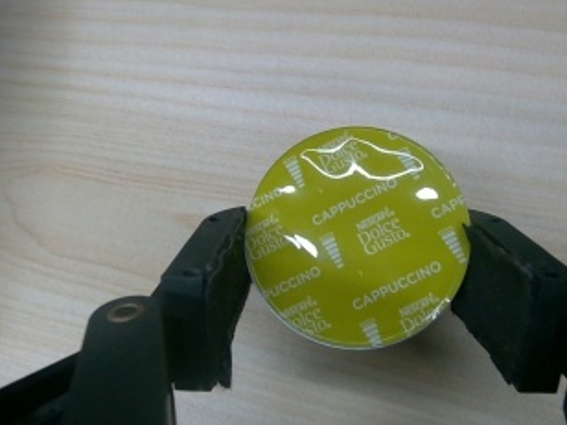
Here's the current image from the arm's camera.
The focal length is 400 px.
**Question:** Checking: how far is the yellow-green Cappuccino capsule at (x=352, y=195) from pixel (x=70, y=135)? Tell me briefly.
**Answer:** Close to 0.124 metres.

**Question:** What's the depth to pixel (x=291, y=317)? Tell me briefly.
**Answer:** Roughly 0.082 metres from the viewpoint.

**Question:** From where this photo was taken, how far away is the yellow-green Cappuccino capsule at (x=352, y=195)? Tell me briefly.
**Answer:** 0.081 metres or so.

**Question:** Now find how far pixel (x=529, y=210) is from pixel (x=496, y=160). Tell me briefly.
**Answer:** approx 0.019 metres

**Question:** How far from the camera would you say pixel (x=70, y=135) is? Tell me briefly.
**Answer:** Estimated at 0.158 metres.

